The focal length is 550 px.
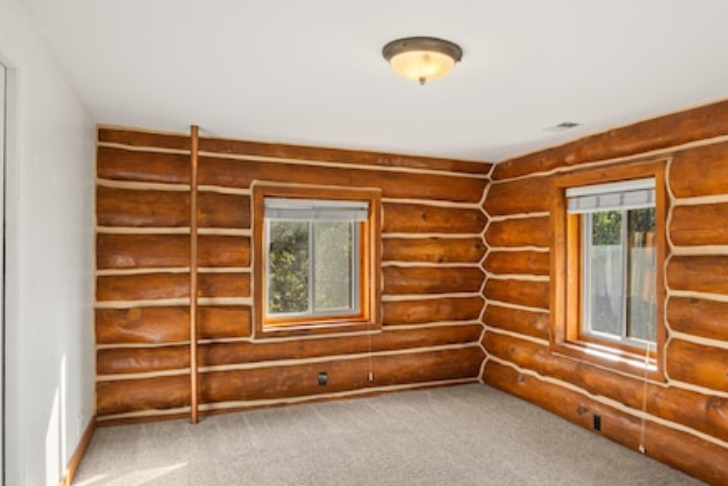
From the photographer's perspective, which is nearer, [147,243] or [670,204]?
[670,204]

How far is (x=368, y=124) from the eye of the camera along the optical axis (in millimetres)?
4315

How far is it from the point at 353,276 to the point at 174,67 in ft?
9.44

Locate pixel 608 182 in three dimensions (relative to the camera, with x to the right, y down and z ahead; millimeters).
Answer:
(1946, -478, 4169)

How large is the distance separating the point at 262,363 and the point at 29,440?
247 centimetres

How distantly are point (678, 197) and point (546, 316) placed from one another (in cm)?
172

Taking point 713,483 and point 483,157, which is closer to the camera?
point 713,483

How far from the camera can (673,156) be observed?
139 inches

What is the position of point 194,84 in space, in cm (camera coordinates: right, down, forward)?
(-100, -95, 345)

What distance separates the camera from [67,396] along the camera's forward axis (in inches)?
140

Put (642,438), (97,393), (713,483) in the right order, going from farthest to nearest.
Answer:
(97,393)
(642,438)
(713,483)

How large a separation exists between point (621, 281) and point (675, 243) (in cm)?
75

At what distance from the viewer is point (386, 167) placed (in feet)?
17.8

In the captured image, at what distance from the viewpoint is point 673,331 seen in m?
3.50

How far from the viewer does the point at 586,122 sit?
3.97 m

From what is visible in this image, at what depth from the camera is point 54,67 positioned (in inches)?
123

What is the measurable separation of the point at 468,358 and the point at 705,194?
10.2 ft

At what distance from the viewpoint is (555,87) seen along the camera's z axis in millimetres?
3203

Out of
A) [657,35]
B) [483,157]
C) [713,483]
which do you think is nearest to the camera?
[657,35]

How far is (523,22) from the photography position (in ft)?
7.66

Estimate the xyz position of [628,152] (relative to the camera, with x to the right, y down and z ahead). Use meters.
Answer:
(1.99, -0.68, 3.93)

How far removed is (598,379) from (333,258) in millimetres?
2691

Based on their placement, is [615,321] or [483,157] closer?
[615,321]
